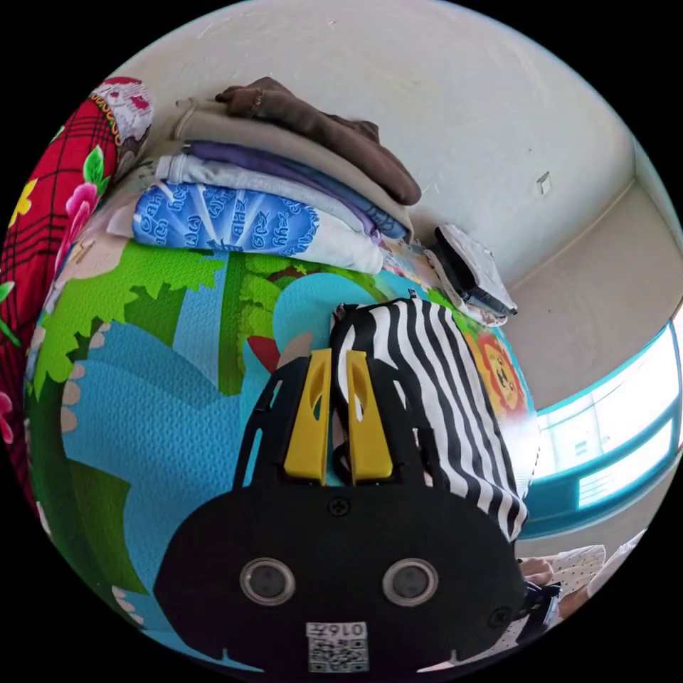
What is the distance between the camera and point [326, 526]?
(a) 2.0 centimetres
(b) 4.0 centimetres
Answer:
(b) 4.0 centimetres
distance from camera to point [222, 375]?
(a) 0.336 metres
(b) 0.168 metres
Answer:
(b) 0.168 metres
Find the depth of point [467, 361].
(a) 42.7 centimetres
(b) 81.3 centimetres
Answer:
(a) 42.7 centimetres
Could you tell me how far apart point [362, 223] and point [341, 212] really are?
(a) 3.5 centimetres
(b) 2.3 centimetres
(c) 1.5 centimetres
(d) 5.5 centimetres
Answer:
(d) 5.5 centimetres
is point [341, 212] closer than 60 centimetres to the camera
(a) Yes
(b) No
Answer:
(a) Yes
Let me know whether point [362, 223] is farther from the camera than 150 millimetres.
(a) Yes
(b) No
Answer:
(a) Yes
